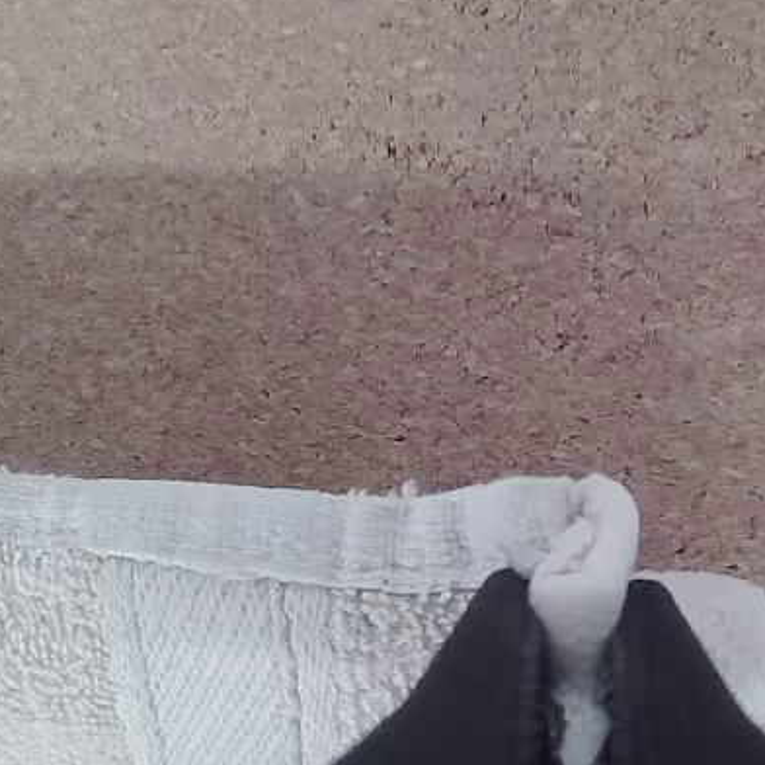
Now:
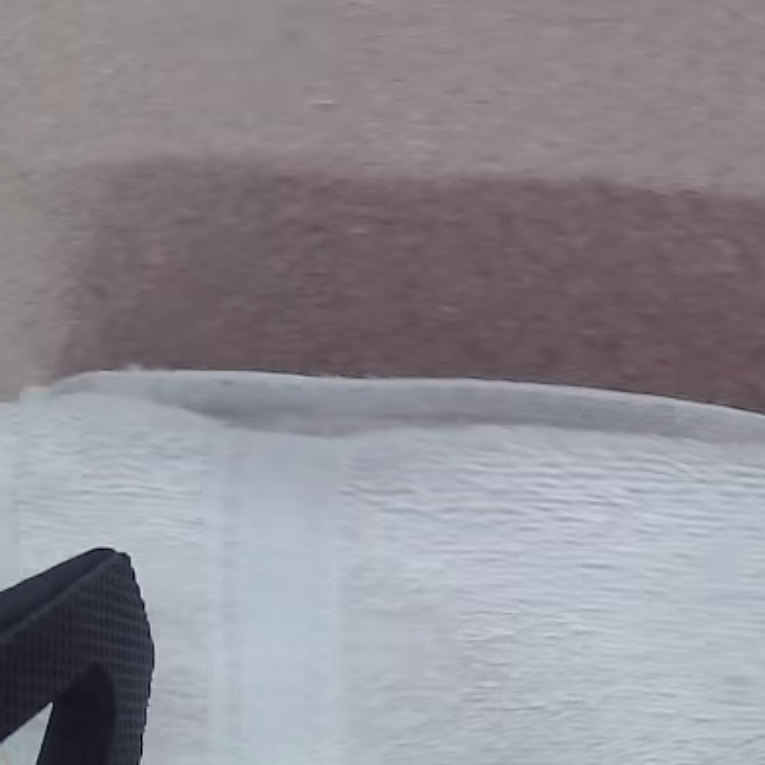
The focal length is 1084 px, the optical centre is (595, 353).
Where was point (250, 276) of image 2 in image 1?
out of view
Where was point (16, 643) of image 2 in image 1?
on the gripper
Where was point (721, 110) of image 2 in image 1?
out of view
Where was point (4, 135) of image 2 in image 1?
out of view
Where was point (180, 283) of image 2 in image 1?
out of view
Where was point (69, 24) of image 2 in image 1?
out of view
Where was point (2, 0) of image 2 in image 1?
out of view
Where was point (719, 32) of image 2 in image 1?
out of view
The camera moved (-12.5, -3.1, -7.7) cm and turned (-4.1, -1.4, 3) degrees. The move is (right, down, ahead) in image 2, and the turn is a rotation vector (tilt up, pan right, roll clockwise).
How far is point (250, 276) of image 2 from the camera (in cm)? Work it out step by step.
Match in image 1: out of view, so can't triangulate
Depth by eye ≈ 22.3 cm
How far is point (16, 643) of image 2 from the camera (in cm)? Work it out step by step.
Match in image 1: it moves with the camera, so can't triangulate
Depth by eye ≈ 7.2 cm
